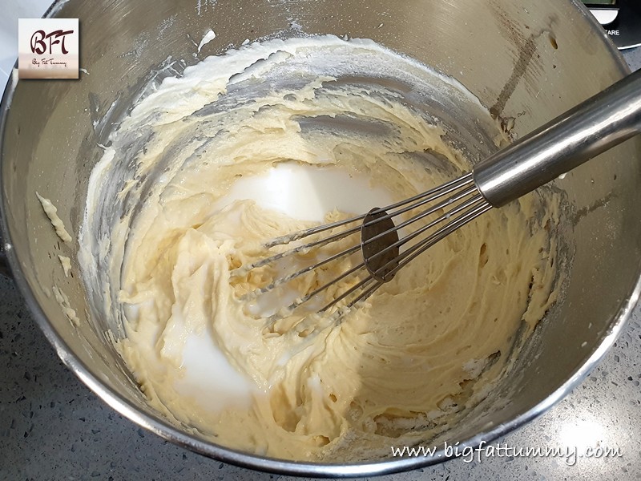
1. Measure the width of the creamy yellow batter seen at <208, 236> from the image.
Around 188 mm
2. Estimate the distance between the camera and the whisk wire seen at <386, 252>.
Around 282 mm
